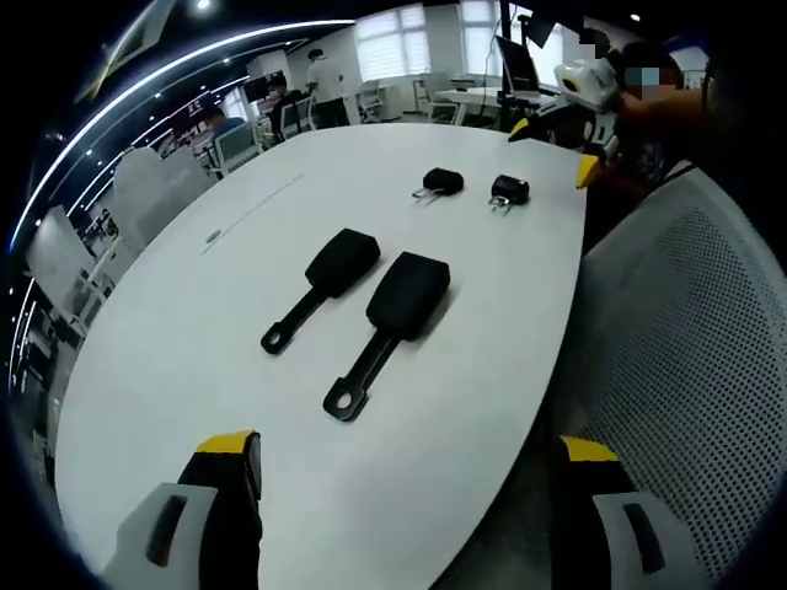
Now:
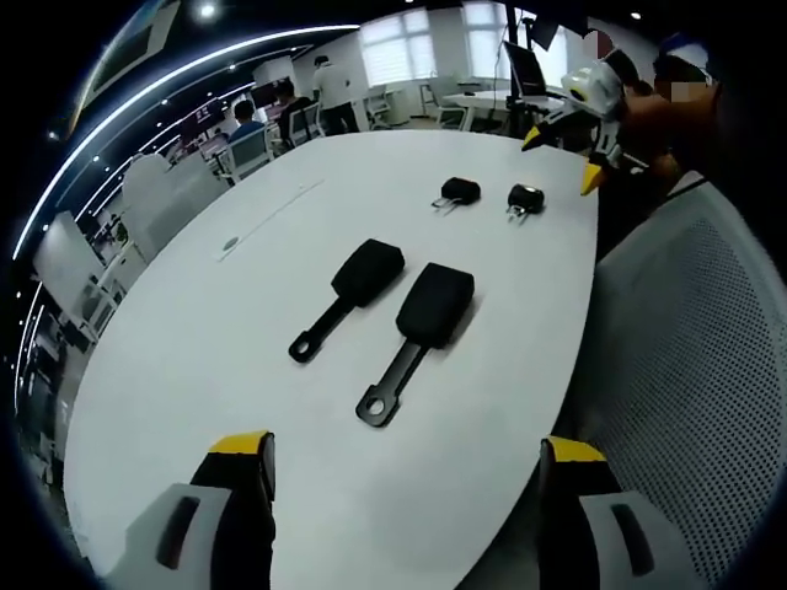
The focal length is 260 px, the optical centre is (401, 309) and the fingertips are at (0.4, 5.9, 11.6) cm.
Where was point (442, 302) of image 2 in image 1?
[415, 292]
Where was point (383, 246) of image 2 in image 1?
[358, 235]
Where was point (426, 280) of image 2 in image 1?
[399, 270]
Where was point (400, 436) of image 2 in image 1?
[369, 432]
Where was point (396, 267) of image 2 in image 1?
[371, 257]
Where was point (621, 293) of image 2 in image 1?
[608, 290]
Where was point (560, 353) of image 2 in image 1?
[540, 346]
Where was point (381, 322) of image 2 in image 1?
[353, 313]
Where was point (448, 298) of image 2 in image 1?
[421, 288]
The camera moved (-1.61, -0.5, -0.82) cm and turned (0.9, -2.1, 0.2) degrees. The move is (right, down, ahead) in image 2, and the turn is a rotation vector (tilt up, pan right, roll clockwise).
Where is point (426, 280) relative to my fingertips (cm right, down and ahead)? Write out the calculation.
Same point in image 1: (399, 270)
Lens distortion: small
Without the rotation = (399, 270) rotated by (-0.9, 2.1, -0.2) degrees = (408, 274)
Parallax in x = 408 - 426 = -18 px
Pixels from centre = 408 - 401 = 7 px
Depth = (focal length × move right - pixels from centre × move ahead) / parallax = (260 × (-1.61) - 7 × (-0.82)) / (-18) = (-418.6 - (-5.74)) / (-18) = -412.86 / (-18) = 22.9 cm
Right of the camera = (x - centre x) × depth / focal length = (426 - 401) × 22.9 / 260 = 2.2 cm
Down from the camera = (y - centre y) × depth / focal length = (280 - 309) × 22.9 / 260 = -2.6 cm
Offset = (right, down, depth) - fingertips = (2.2, -2.6, 22.9) - (0.4, 5.9, 11.6) = (1.8, -8.5, 11.3) cm
Is that point where the fingertips would close? no
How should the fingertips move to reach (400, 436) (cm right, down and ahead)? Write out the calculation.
Same point in image 1: (369, 432)
Lens distortion: too large to triangulate
Depth by eye ≈ 18.0 cm
Right of the camera ≈ -0.1 cm
Down from the camera ≈ 9.6 cm
Offset = (right, down, depth) - fingertips = (-0.1, 9.6, 18.0) - (0.4, 5.9, 11.6) = (-0.5, 3.7, 6.4) cm
Is that point where the fingertips would close? no
